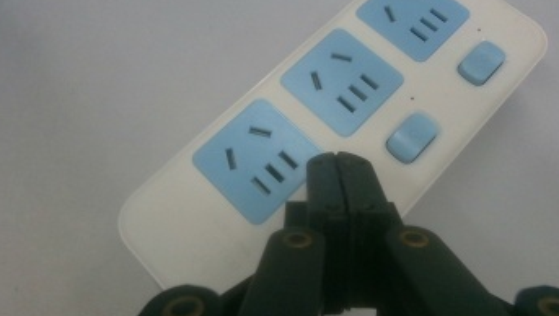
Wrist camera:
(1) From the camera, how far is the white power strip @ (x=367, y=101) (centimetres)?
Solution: Relative to the camera, the white power strip @ (x=367, y=101) sits at a depth of 12.6 cm.
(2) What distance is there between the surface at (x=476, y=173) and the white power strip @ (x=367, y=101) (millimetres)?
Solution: Going straight from the surface at (x=476, y=173) to the white power strip @ (x=367, y=101) covers 61 mm.
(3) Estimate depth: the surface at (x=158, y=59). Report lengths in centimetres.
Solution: Measured from the camera, the surface at (x=158, y=59) is 17.2 cm away.
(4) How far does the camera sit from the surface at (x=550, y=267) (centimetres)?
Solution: The surface at (x=550, y=267) sits 13.1 cm from the camera.
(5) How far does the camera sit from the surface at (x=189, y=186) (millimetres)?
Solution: Measured from the camera, the surface at (x=189, y=186) is 121 mm away.
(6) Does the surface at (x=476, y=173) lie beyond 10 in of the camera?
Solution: No
